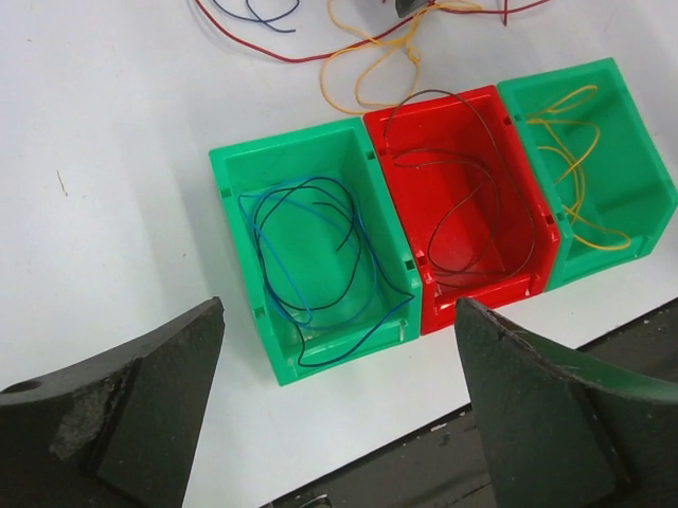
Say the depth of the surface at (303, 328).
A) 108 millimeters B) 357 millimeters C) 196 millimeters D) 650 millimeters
B)
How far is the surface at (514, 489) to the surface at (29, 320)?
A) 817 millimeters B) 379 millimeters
B)
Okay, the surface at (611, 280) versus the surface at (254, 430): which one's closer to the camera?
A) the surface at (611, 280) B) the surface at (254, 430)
B)
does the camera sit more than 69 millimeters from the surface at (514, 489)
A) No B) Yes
B)
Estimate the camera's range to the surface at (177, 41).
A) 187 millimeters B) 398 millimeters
B)
